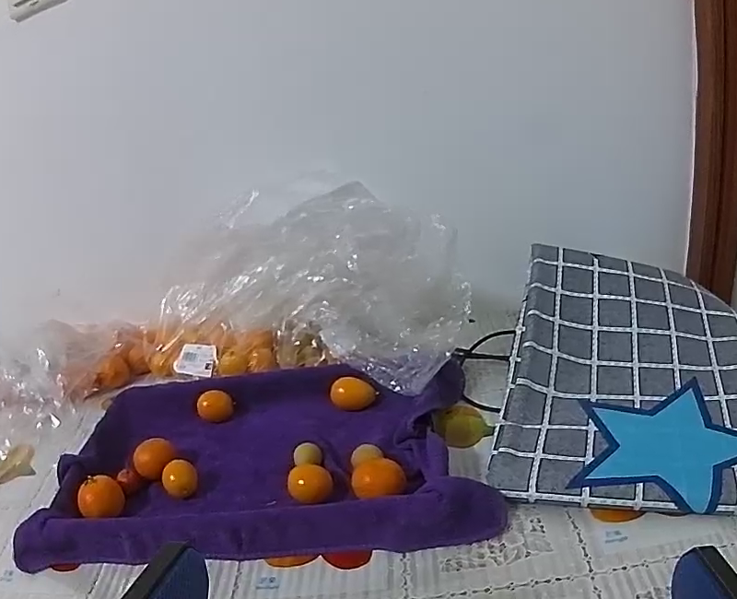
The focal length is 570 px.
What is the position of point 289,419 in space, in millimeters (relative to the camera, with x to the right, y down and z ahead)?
(-77, 114, 535)

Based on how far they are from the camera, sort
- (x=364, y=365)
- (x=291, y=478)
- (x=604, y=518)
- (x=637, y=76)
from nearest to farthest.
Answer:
1. (x=604, y=518)
2. (x=291, y=478)
3. (x=364, y=365)
4. (x=637, y=76)

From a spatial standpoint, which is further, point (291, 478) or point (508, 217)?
point (508, 217)

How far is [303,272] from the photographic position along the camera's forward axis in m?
0.651

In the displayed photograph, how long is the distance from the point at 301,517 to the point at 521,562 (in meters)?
0.154

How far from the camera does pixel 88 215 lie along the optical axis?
68.7 cm

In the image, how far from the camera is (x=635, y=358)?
485mm

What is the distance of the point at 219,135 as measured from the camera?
647mm

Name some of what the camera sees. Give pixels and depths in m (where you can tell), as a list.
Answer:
- purple towel (255, 509)
- blue star (675, 448): 0.383 m

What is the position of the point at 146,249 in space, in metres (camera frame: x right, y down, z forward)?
(-0.292, -0.073, 0.707)

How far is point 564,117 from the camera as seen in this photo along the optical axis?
24.62 inches

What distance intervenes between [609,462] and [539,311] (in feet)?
0.621

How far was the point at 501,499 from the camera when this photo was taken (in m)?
0.377

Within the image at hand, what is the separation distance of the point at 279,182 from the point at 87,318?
34.4 cm

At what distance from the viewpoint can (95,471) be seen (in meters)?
0.471

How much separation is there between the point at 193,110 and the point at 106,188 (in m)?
0.155

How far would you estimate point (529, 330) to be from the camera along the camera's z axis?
1.702 feet

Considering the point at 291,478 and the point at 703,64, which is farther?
the point at 703,64
